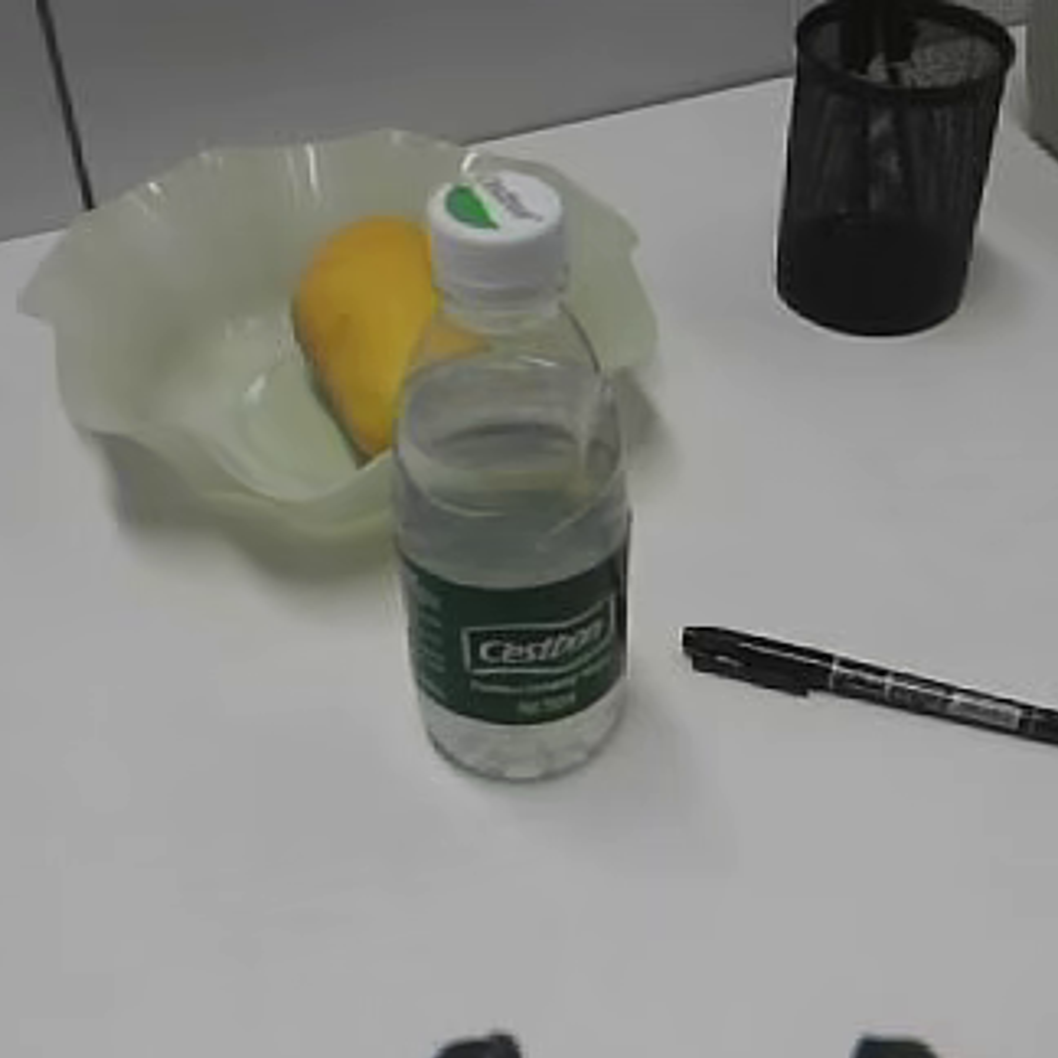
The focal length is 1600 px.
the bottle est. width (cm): 5.7
